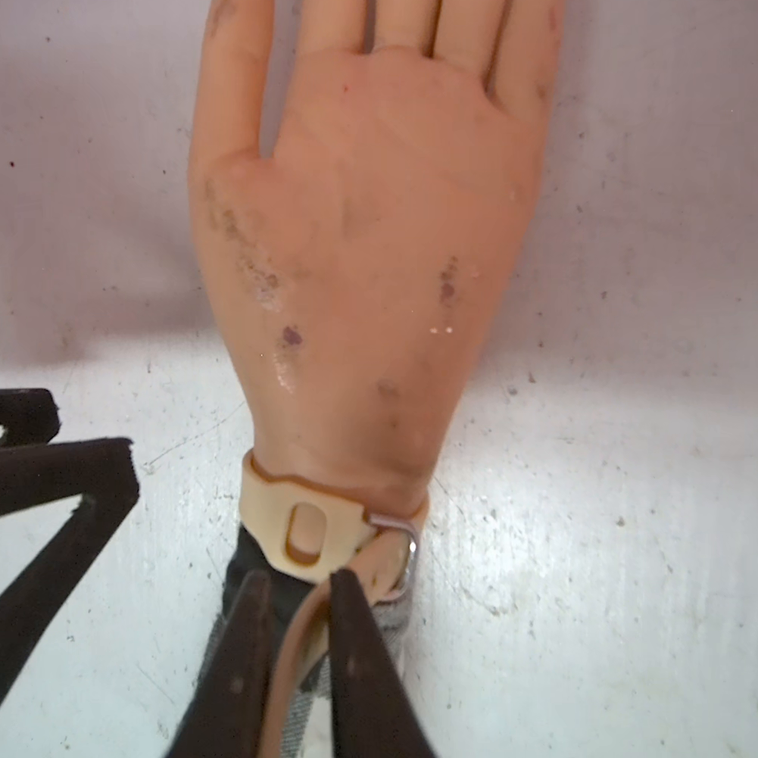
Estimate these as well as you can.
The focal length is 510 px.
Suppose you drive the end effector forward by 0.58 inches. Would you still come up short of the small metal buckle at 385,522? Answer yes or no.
Yes.
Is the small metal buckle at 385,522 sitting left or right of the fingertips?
Right.
